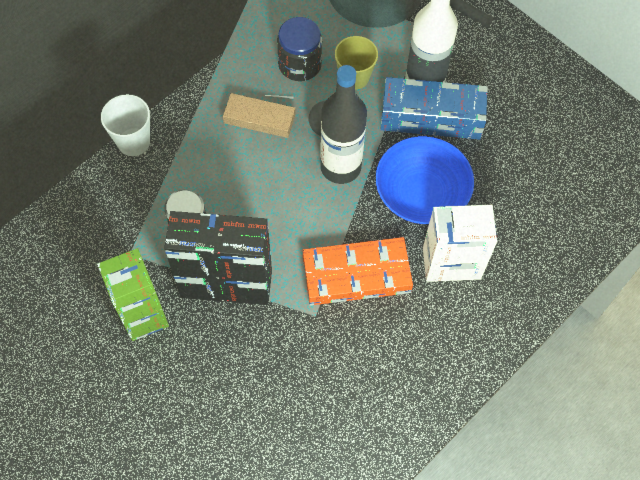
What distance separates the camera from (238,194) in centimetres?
178.2

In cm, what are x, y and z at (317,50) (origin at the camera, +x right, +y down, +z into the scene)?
(-0.5, -34.9, 181.4)

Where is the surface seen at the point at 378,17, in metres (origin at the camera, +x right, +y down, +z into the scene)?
(0.113, -0.430, 1.904)

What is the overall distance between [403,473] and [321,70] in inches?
30.61

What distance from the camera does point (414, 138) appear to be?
1779 mm

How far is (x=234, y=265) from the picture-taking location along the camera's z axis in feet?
5.063

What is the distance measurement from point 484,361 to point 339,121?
1.545 ft

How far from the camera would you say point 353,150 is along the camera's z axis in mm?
1689

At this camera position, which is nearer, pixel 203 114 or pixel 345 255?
pixel 345 255

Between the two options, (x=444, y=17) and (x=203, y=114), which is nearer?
(x=444, y=17)

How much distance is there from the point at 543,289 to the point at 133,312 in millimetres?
703

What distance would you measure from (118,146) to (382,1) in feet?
1.847

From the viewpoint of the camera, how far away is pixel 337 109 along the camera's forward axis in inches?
62.88

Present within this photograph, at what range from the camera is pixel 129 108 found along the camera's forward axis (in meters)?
1.786

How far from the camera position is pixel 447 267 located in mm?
1663

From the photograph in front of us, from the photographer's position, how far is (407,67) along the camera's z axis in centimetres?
183.6

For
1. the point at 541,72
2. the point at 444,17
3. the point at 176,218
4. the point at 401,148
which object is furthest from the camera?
the point at 541,72
